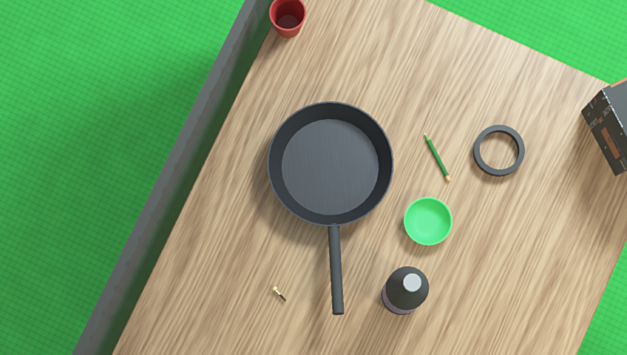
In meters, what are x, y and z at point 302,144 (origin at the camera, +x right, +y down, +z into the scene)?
(-0.022, -0.063, 2.955)

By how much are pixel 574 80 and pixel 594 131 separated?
109mm

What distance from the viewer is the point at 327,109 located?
294.1 cm

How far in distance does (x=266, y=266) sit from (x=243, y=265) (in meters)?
0.04

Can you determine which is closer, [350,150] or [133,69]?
[350,150]

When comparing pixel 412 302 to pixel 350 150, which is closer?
pixel 412 302

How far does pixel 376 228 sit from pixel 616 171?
46.9cm

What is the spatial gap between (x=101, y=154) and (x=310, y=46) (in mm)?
933

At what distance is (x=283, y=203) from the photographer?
289.6 cm

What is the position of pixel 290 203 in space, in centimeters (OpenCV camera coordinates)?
(-4.3, 5.0, 291.6)

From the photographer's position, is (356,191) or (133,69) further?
(133,69)

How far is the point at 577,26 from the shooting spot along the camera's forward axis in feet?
12.46

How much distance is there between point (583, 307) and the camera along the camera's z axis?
9.567 ft

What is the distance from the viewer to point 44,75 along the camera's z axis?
148.49 inches

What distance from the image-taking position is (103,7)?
379.8cm

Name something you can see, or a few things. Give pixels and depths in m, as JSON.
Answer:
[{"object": "bowl", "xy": [428, 220], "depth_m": 2.934}, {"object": "bottle", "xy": [404, 291], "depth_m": 2.663}]

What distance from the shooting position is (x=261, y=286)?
291.8 centimetres

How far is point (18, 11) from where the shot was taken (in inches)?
149.42
